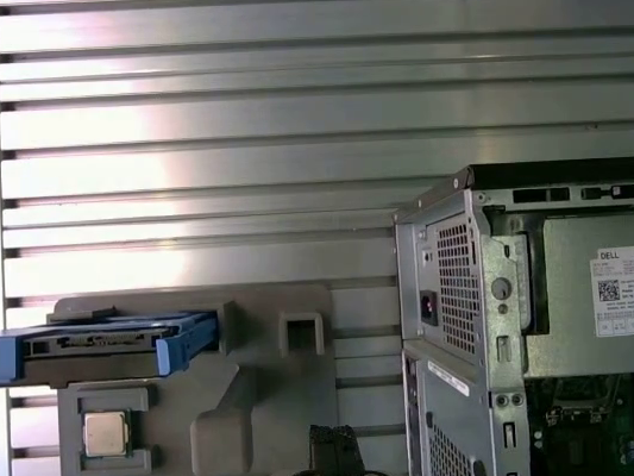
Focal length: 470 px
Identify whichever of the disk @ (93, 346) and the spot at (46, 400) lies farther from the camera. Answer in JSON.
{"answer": "spot at (46, 400)"}
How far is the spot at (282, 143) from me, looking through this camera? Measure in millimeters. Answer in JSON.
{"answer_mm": 385}
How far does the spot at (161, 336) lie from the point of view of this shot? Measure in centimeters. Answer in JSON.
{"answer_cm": 21.8}
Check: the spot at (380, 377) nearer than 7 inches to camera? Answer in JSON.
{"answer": false}
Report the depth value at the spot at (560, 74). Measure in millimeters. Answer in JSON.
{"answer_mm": 399}
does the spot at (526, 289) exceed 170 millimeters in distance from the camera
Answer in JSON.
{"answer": true}
